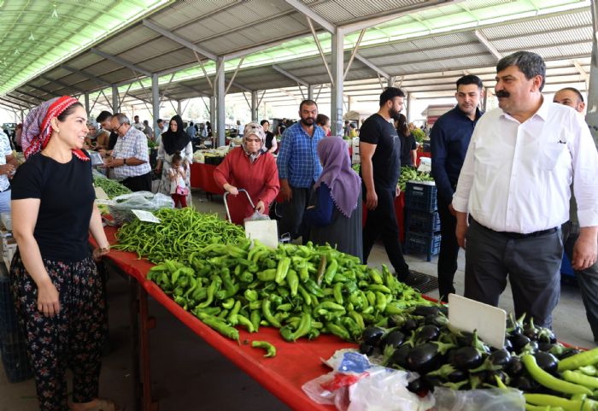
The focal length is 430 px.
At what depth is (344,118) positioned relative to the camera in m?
18.0

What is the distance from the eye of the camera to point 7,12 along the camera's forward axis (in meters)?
14.2

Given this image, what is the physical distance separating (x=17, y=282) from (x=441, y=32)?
1228 centimetres

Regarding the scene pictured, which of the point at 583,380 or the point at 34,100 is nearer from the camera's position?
the point at 583,380

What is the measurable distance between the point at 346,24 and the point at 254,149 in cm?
679

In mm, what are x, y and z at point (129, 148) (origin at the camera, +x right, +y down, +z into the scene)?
(-2101, -709, 5312)

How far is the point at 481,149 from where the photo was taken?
2379 millimetres

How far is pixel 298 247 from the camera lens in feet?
7.73

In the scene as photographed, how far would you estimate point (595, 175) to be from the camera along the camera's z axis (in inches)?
85.0

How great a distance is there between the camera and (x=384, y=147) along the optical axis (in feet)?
13.7

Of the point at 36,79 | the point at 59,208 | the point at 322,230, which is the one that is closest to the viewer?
the point at 59,208

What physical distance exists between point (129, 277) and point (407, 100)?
69.8ft

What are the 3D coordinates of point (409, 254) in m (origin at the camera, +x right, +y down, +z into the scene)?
(1.52, 0.67, 5.90)

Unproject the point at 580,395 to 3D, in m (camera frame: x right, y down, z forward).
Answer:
(0.75, 0.51, 1.15)

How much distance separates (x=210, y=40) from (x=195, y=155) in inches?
154

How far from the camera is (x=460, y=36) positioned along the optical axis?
39.0ft

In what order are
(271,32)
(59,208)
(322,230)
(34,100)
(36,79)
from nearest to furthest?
1. (59,208)
2. (322,230)
3. (271,32)
4. (36,79)
5. (34,100)

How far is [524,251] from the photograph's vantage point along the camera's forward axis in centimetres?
227

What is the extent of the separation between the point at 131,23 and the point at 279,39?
5183 millimetres

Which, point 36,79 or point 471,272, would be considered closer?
point 471,272

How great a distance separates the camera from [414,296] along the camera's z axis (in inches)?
84.7

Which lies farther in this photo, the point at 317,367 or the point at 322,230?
the point at 322,230

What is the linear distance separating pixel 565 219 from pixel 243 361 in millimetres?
1820
